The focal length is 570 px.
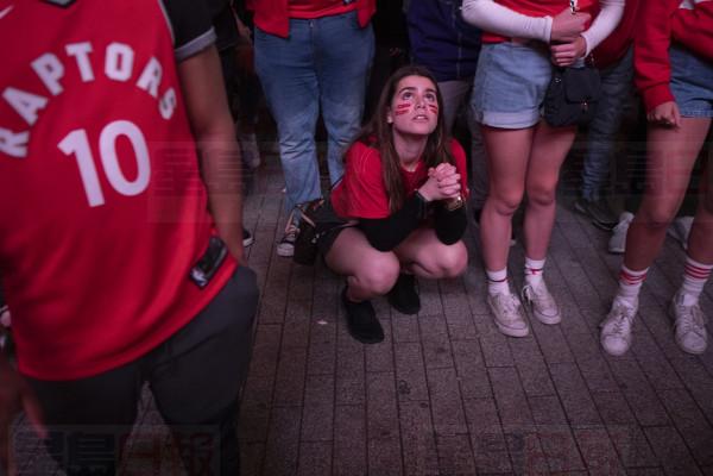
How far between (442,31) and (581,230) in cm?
137

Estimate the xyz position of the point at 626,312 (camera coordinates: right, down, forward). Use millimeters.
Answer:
(1110, 305, 2357)

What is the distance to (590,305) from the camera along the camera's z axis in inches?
102

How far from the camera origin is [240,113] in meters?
3.91

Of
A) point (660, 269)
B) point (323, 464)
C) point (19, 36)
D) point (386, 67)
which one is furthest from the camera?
point (386, 67)

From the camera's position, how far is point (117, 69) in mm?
908

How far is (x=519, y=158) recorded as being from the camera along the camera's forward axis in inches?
84.7

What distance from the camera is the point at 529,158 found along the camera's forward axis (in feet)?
7.41

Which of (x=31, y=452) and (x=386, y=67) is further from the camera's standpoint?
(x=386, y=67)

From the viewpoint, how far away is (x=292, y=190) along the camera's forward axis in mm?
2973

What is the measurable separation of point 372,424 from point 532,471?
1.78 ft

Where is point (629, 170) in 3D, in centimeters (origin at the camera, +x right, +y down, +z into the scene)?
(155, -38, 327)

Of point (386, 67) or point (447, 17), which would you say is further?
point (386, 67)

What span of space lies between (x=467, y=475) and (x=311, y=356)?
0.79 m

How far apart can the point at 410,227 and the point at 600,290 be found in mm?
1166

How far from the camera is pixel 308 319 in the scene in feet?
8.34

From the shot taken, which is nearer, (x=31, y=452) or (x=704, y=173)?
(x=31, y=452)

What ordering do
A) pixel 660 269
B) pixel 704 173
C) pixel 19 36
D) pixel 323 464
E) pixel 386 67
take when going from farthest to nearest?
pixel 386 67 → pixel 660 269 → pixel 704 173 → pixel 323 464 → pixel 19 36

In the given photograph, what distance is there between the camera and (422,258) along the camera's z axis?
7.70 ft

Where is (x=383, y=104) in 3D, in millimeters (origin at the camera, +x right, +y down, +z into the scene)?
(102, -509, 2186)

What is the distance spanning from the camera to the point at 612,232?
312 cm

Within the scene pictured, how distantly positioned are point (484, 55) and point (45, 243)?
1.68m

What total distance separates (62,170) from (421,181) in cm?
155
